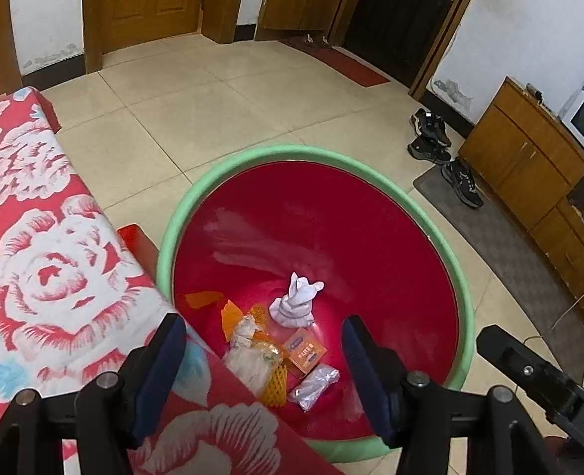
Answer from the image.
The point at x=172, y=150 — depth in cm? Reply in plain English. Judging by eye, the point at x=172, y=150 is 98.4 centimetres from the camera.
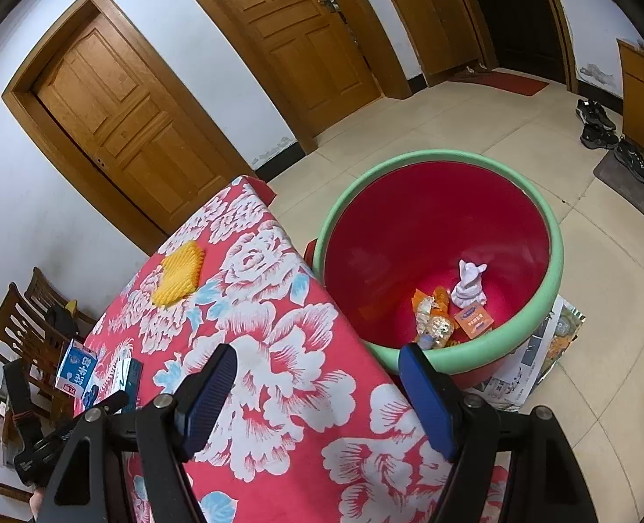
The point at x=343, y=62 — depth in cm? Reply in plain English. Judging by eye, the point at x=343, y=62 is 166.4 centimetres from the camera.
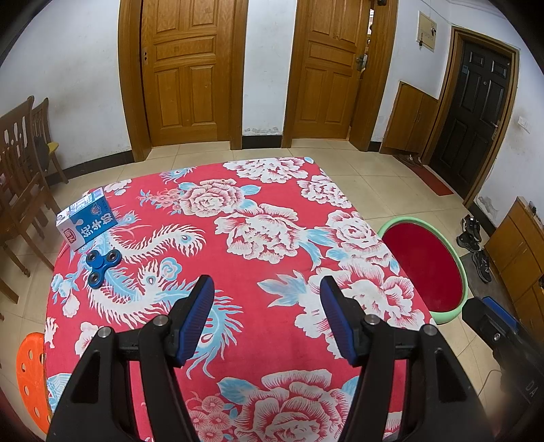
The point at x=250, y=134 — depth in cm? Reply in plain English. Judging by eye, the point at x=250, y=134 is 167.5 centimetres from the camera.
